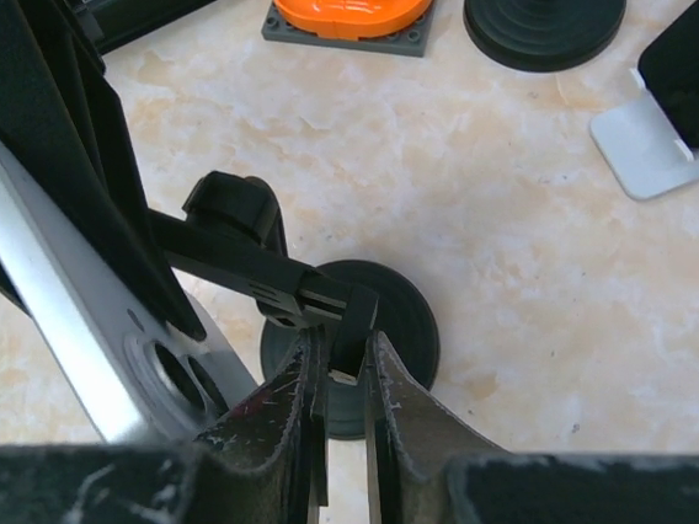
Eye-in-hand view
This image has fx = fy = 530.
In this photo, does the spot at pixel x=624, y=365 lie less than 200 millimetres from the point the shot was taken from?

no

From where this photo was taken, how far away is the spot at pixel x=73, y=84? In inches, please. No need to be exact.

About 5 inches.

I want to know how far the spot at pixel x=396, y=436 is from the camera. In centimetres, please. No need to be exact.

Depth: 8 centimetres.

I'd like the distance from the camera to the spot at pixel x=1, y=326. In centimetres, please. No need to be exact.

Somewhere near 39 centimetres.

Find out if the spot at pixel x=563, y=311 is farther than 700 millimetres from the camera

no

